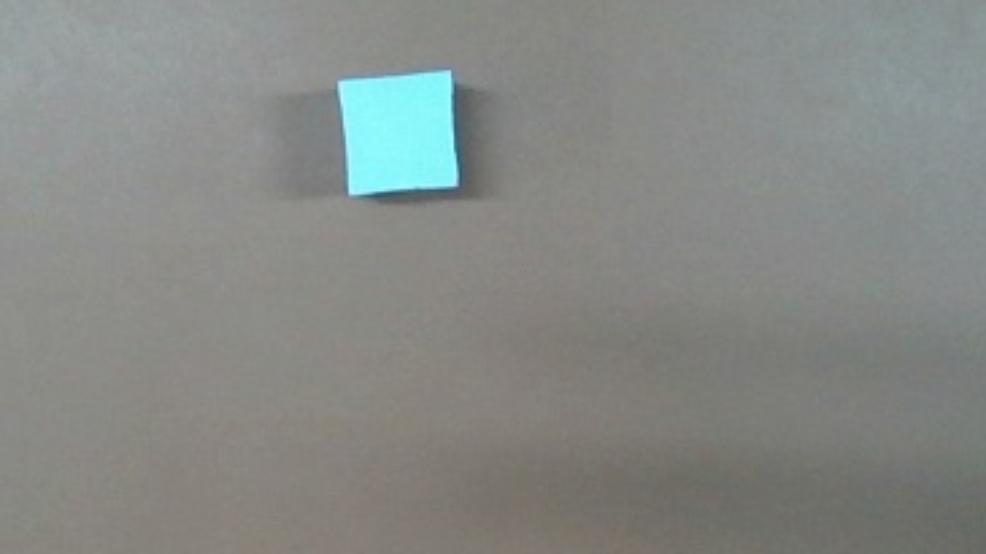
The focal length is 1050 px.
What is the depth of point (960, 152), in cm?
61.1
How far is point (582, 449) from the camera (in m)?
0.641
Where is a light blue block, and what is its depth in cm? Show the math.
Pixel: (401, 122)
Edges: (395, 77), (404, 190)
Size in the image = √((404 - 395)² + (190 - 77)²) = 113 px
Real size ≈ 5.9 cm
Depth = focal length × real size / size in the image = 1050 × 5.9 / 113 = 54.8 cm
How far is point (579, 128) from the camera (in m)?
0.611
